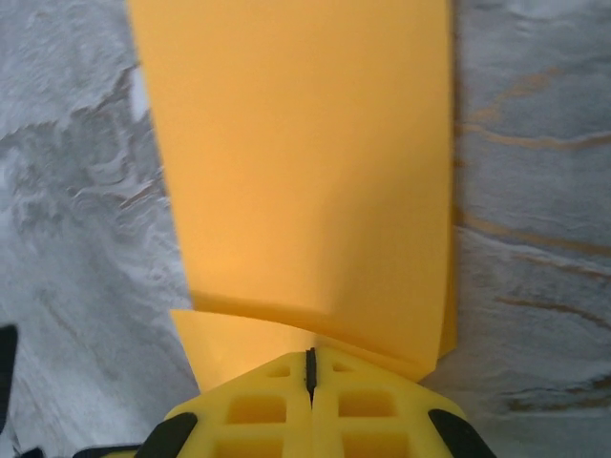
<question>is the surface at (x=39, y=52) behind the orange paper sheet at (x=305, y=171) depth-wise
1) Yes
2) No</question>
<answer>1) Yes</answer>
